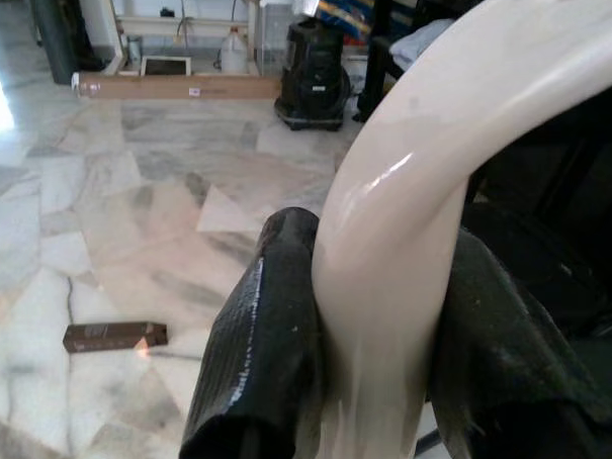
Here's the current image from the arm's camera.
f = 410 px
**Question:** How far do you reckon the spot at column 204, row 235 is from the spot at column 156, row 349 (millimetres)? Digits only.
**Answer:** 384

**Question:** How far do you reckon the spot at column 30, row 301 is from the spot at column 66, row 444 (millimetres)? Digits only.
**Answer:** 368

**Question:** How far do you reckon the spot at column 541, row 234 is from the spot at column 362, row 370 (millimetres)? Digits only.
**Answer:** 1047

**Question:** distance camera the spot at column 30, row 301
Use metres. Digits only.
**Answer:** 0.929

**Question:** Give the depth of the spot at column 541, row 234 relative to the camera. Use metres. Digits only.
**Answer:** 0.957

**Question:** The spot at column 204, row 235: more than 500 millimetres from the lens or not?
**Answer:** yes

